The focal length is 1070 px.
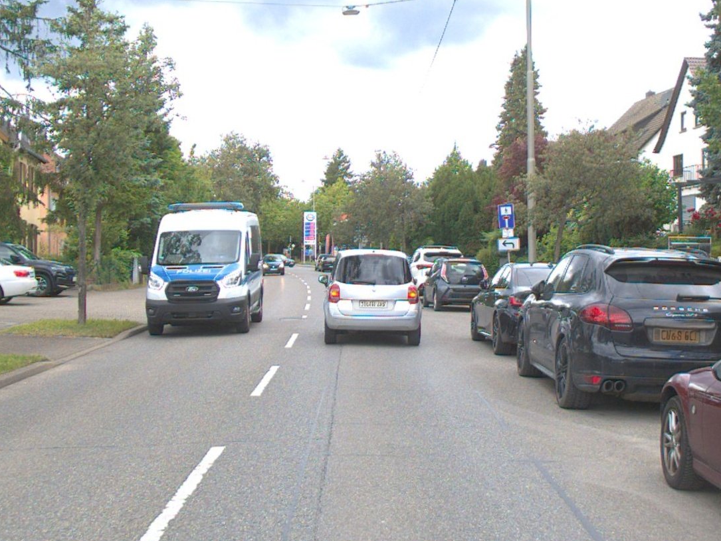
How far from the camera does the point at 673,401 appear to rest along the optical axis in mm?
7451

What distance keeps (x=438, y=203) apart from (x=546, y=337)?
58819mm

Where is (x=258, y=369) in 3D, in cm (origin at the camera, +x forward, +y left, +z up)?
(1444, 137, -126)

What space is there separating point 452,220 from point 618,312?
185ft

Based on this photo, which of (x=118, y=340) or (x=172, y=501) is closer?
(x=172, y=501)

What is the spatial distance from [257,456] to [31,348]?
1090 centimetres

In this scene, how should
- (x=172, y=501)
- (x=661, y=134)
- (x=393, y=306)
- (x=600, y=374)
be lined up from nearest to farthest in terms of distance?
(x=172, y=501) → (x=600, y=374) → (x=393, y=306) → (x=661, y=134)

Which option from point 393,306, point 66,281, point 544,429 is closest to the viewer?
point 544,429

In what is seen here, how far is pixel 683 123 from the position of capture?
6873 cm

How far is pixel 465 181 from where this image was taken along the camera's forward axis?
231 feet

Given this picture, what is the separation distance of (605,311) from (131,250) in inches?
1805

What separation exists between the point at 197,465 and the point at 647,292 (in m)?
5.30

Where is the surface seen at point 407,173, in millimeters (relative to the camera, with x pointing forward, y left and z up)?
(67235, -2914, 5788)

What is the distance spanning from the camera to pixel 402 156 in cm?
7709

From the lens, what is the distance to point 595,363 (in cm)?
1045

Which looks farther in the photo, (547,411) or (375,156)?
(375,156)

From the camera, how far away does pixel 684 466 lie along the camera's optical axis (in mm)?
7348

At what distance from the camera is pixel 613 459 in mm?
8191

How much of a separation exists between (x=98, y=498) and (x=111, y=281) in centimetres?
3662

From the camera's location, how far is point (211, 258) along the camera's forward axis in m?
22.2

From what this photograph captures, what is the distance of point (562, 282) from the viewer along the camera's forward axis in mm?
12407

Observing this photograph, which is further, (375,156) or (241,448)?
(375,156)

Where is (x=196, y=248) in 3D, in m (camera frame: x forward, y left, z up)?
(23.46, 3.56, 0.46)
